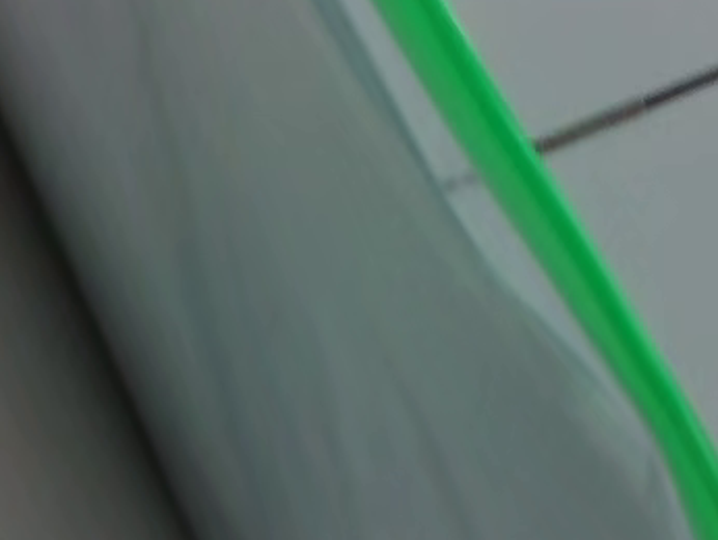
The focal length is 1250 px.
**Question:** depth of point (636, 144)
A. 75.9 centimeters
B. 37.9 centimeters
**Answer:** B

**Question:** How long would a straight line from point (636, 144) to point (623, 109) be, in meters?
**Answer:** 0.012 meters

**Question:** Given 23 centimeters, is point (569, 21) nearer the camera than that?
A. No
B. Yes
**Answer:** A

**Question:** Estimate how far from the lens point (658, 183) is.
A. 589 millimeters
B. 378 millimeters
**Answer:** B

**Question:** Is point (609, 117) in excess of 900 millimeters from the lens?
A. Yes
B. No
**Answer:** B

